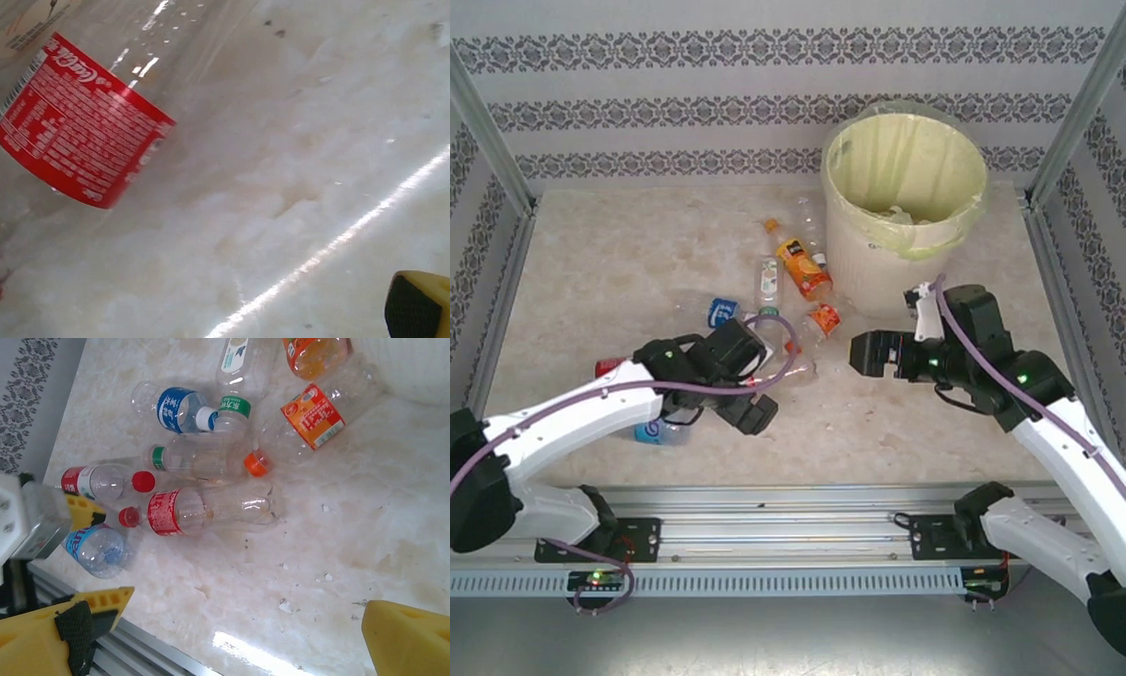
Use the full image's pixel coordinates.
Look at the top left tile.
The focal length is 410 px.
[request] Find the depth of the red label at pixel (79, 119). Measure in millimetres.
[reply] 144
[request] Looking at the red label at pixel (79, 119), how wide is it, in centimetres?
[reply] 5.6
